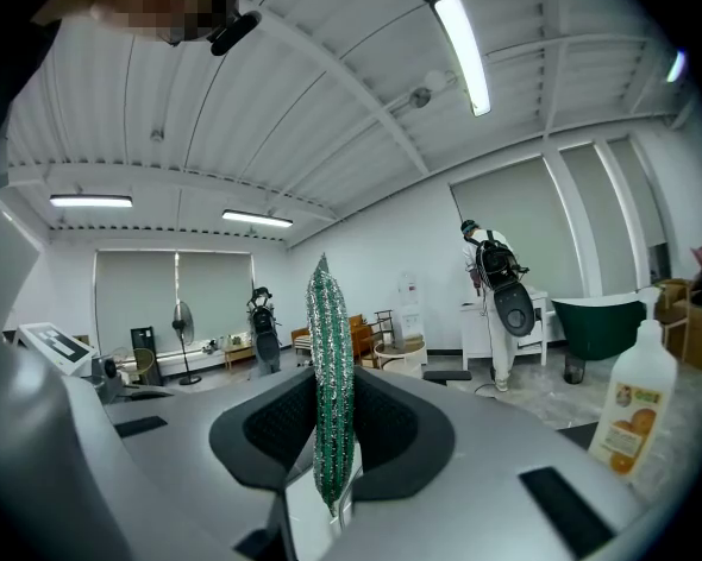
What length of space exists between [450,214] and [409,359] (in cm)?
204.2

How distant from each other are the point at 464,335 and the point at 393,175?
246.2 cm

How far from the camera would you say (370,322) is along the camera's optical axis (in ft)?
10.297

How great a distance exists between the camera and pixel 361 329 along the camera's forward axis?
2788mm

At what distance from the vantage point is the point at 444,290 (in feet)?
7.975

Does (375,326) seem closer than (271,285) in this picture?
Yes

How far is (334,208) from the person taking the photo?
3.325m

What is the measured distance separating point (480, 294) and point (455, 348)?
845 mm

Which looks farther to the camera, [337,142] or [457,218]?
[457,218]

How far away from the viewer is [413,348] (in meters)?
1.908

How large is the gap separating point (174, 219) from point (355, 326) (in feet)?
12.036

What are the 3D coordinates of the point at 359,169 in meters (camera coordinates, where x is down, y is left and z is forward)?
(-1.570, -0.144, 2.288)

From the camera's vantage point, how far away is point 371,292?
311.8 centimetres

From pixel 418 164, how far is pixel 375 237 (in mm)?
1348

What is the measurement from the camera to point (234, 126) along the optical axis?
3.807 feet

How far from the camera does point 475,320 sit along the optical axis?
1.786 metres

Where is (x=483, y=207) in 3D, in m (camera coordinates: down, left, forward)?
(-1.006, -1.860, 2.103)

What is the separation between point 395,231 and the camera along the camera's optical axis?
9.341 ft

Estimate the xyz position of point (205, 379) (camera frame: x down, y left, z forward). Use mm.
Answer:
(1719, 2453, 2263)

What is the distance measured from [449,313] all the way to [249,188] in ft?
10.853

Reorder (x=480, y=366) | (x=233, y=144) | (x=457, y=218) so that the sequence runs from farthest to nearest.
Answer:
(x=457, y=218)
(x=480, y=366)
(x=233, y=144)

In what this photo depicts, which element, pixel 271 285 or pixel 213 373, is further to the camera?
pixel 271 285

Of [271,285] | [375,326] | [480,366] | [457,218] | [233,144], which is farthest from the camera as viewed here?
[271,285]
